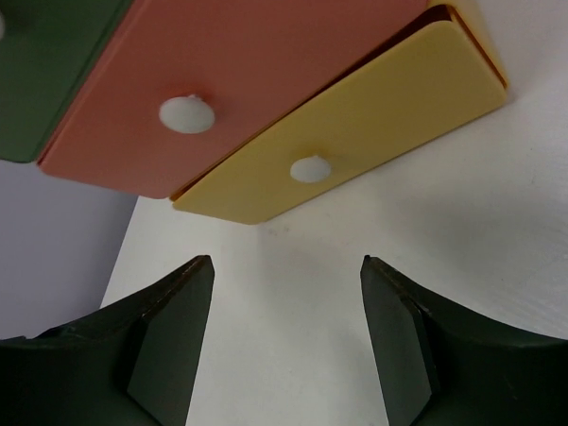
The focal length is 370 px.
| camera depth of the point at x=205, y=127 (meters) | 0.16 |
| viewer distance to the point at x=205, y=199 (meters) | 0.23 |
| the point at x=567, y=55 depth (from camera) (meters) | 0.16 |
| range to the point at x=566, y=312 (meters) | 0.14 |
